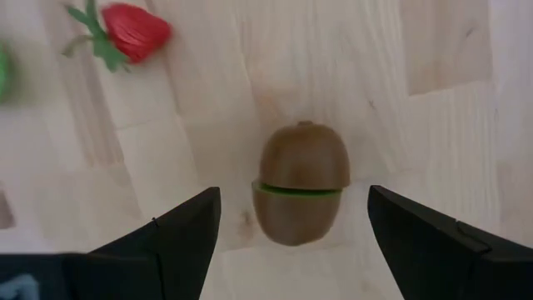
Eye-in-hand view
Is the toy kiwi at 300,193 within 5 centimetres of the gripper fingertips along a straight line?
=> Yes.
gripper right or left of the toy strawberry at 129,32?
=> right
For moving the toy kiwi at 300,193 to the toy strawberry at 129,32, state the direction in the image: up or down.
=> up
